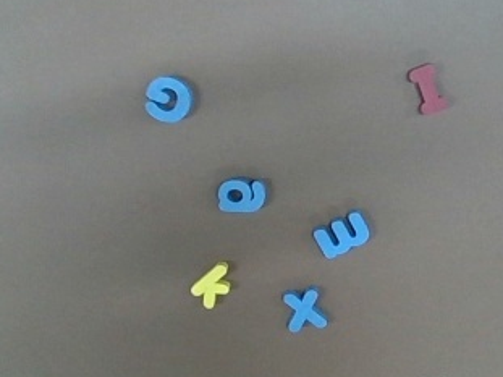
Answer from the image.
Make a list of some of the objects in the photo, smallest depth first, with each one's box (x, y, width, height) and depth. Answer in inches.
1. pink number: [408, 63, 40, 52], 16.4 in
2. blue letter: [146, 76, 46, 47], 17.3 in
3. blue letter: [312, 210, 58, 49], 17.7 in
4. blue letter: [218, 178, 49, 36], 17.9 in
5. blue letter: [283, 286, 45, 47], 18.4 in

